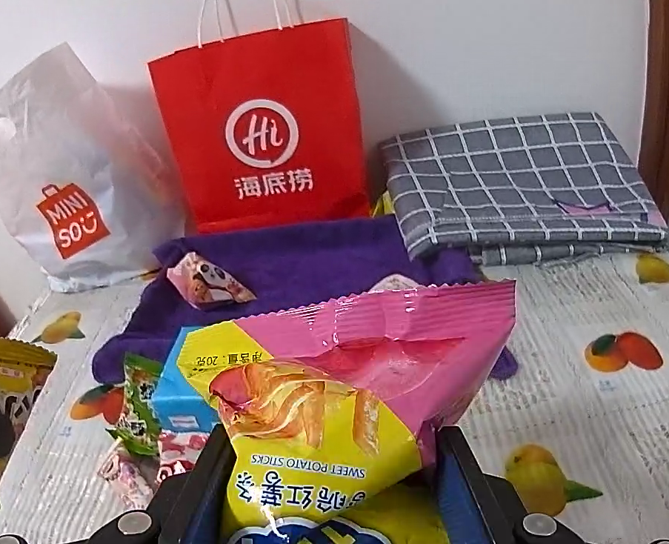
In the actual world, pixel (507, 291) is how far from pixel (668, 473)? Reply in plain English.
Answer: A string stretched from pixel (507, 291) to pixel (668, 473) would measure 0.259 m.
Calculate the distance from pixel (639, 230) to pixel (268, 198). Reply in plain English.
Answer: Going straight from pixel (639, 230) to pixel (268, 198) covers 0.451 m.
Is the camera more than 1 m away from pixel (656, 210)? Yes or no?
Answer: no
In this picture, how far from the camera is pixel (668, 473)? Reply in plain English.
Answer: The z-distance from the camera to pixel (668, 473) is 0.239 m.
